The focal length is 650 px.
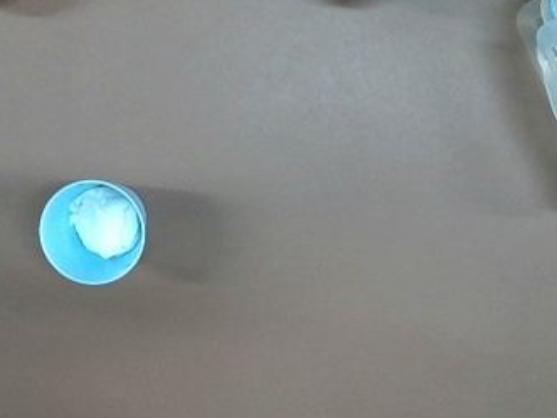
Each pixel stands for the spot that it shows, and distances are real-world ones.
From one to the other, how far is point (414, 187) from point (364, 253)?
0.226ft

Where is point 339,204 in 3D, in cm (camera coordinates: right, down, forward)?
(5.0, -0.3, 54.8)

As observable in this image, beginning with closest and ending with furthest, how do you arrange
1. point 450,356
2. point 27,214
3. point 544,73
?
point 544,73
point 27,214
point 450,356

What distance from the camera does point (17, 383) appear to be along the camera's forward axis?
0.554 meters

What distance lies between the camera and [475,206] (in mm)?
555

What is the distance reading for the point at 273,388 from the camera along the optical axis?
568mm

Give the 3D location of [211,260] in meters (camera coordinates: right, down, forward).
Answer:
(-0.057, 0.043, 0.549)

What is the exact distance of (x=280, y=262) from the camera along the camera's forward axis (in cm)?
55.2

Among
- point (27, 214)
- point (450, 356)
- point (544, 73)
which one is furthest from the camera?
point (450, 356)

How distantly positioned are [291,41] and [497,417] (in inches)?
14.59

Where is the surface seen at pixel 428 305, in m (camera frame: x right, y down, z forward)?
(0.127, 0.083, 0.565)

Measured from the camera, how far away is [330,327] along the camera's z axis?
56.3cm

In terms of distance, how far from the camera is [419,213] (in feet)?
1.814

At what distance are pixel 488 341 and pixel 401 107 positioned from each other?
21.6 cm

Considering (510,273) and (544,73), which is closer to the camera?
(544,73)

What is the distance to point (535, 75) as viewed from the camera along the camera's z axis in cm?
54.3

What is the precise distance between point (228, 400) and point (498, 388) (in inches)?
9.32

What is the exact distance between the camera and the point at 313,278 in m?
0.556

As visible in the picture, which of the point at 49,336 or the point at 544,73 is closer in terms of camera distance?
the point at 544,73

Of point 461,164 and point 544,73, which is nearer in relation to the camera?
point 544,73

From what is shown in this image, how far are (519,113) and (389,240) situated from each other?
148mm

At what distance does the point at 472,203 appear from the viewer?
21.83 inches

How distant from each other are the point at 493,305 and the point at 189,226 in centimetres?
26.9
